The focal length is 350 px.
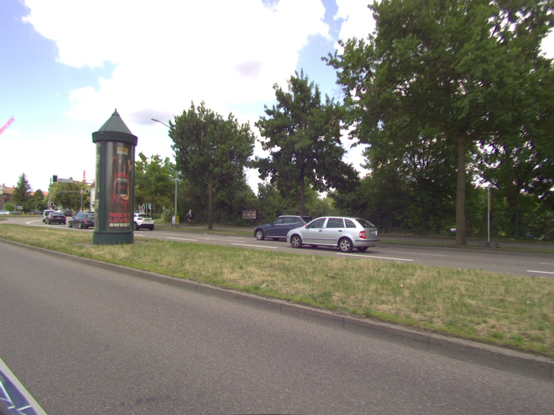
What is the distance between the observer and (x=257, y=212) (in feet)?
111

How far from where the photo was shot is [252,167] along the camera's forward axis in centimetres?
2456

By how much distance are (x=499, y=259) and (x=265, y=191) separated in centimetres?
2302

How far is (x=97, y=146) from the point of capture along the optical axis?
13.4 metres

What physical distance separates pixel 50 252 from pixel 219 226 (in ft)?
84.6

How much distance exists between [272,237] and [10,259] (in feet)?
42.2

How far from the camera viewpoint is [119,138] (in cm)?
1338

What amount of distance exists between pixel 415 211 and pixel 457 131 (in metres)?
7.38

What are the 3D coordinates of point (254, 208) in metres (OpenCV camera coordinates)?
(-2.33, 0.09, 35.12)

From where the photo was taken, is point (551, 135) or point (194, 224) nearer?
point (551, 135)

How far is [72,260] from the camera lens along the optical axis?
999 centimetres

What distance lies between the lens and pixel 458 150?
20.5 metres

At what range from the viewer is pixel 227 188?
105 feet

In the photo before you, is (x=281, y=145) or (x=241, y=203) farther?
(x=241, y=203)

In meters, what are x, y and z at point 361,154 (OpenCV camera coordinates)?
(6.15, -3.73, 25.29)

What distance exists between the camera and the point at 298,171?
2217 cm

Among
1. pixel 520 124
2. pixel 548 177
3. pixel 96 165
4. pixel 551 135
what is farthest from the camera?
pixel 548 177

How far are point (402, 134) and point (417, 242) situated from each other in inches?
268

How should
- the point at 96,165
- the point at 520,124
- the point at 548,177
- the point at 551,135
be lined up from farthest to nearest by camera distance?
the point at 548,177
the point at 551,135
the point at 520,124
the point at 96,165

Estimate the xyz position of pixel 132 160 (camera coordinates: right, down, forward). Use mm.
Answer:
(-5990, -1890, 14185)

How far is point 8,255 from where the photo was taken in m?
11.6

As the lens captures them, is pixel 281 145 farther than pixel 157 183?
No

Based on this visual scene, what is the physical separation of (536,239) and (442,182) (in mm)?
5821
